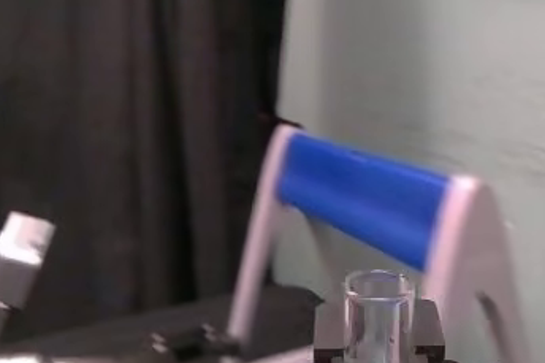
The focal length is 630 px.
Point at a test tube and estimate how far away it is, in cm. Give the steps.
Position in the image: (381, 333)
Endpoints: (344, 359), (410, 358)
Span in pixels = √((410 - 344)² + (359 - 358)²) = 66 px
Real span ≈ 1.6 cm
Distance = focal length · real span / span in pixels = 630 · 1.6 / 66 = 15.3 cm
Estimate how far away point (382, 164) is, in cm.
50.8
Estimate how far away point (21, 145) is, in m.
1.214
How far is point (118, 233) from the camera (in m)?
1.232
